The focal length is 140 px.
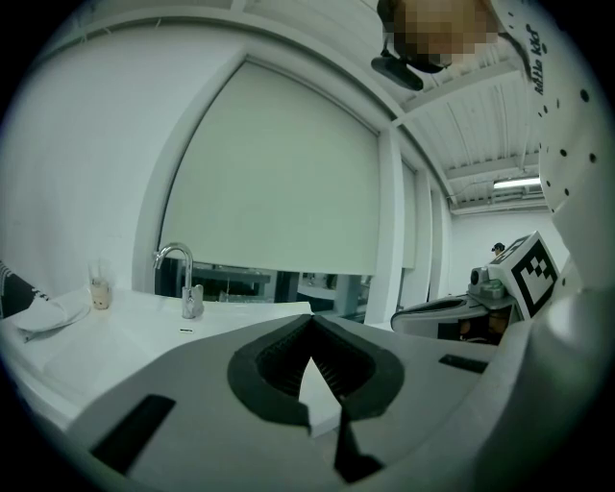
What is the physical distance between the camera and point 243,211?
72.0 centimetres

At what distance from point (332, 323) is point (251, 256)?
728 mm

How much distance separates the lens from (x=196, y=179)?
58.2cm

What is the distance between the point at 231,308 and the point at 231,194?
0.556 metres

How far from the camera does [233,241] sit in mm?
695

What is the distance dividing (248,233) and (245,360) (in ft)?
2.467

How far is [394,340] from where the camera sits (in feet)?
0.203

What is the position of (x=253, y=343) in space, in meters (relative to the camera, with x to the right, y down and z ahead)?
(-0.028, 0.050, 0.063)

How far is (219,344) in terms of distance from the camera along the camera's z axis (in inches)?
2.28

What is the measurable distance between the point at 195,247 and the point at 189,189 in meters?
0.286

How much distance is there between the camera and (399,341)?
0.060 m

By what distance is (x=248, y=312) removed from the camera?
0.535 m

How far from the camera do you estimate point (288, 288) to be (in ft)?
2.901

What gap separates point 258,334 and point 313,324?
4.0 cm

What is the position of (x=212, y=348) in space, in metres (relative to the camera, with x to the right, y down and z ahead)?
(-0.046, 0.050, 0.054)

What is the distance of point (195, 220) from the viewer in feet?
1.941

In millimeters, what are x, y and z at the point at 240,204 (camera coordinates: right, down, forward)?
(-357, -216, 711)
